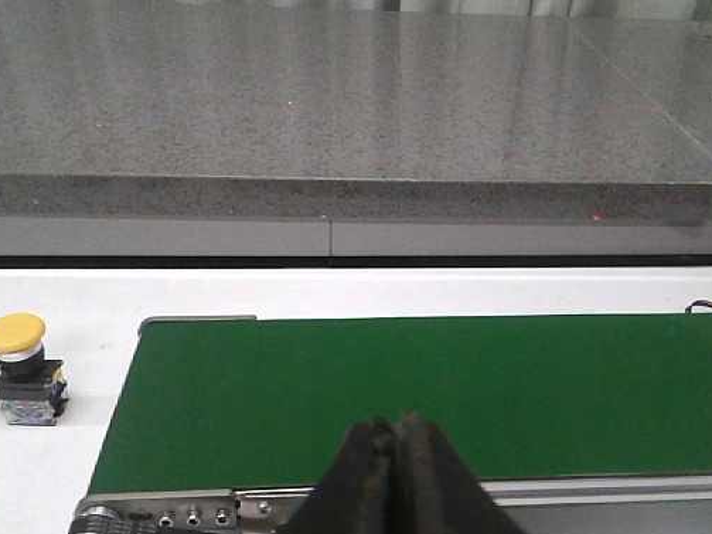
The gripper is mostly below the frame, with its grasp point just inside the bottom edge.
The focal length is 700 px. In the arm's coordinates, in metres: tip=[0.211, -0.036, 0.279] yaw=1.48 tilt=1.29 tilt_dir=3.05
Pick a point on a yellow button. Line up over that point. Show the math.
Yellow button: pixel (12, 333)
Where the gripper would land: below the image
Gap right in the image ≈ -0.233 m
Gap up in the image ≈ 0.287 m
Image right, in the arm's axes = (cos(yaw), sin(yaw)) = (cos(1.48), sin(1.48)) = (0.091, 0.996)
Image up, in the arm's axes = (-sin(yaw), cos(yaw)) = (-0.996, 0.091)
Move = gap right × image right + gap up × image up = -0.233 × (0.091, 0.996) + 0.287 × (-0.996, 0.091) = (-0.307, -0.206) m
New position = tip + move = (0.211, -0.036) + (-0.307, -0.206) = (-0.096, -0.242) m
Length of the move = √((-0.307)² + (-0.206)²) = 0.370 m
Already lined up (within 0.02 m)? 0.370 ≥ 0.02, so no
